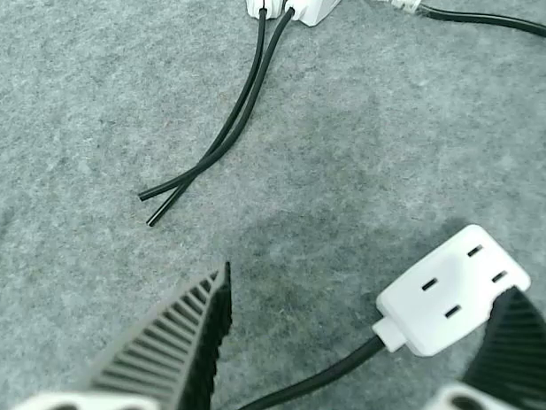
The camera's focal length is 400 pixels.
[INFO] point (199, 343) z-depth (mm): 90
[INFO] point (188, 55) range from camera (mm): 229
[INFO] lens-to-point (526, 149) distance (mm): 188
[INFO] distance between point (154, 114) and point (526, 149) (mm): 186
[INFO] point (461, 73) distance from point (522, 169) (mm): 58
